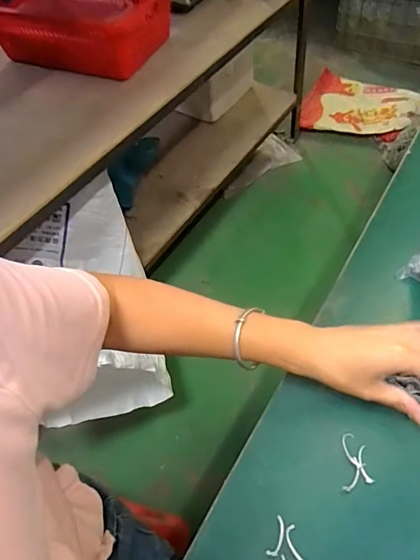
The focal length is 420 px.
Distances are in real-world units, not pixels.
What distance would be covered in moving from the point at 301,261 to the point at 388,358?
3.700 feet

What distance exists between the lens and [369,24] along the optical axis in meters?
1.931

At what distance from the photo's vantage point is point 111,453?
42.95 inches

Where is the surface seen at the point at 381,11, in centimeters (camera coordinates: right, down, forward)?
(79.0, -124.5, 190.0)

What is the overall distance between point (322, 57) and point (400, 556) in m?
2.250

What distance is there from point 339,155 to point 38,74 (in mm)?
1113

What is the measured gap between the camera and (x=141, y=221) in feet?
4.135

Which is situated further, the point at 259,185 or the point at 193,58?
the point at 259,185

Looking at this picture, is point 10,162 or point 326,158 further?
point 326,158

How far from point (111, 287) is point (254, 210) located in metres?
1.248

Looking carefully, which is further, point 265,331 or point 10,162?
point 10,162

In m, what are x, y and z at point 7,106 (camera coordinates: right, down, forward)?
(-0.498, -0.431, 1.031)

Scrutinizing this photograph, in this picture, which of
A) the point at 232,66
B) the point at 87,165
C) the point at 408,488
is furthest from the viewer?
the point at 232,66

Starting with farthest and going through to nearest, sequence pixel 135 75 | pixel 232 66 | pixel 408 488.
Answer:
pixel 232 66 → pixel 135 75 → pixel 408 488

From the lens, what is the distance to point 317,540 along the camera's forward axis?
356 millimetres

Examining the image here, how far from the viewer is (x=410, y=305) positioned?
1.532 ft

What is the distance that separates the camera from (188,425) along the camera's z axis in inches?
45.19

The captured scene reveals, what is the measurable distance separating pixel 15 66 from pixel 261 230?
0.914 metres

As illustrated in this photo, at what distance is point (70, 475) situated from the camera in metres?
0.473

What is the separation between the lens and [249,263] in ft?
4.881

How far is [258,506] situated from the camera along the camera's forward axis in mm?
374

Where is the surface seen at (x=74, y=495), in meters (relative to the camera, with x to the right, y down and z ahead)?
(-0.143, 0.227, 0.459)

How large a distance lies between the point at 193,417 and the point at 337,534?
0.838 meters
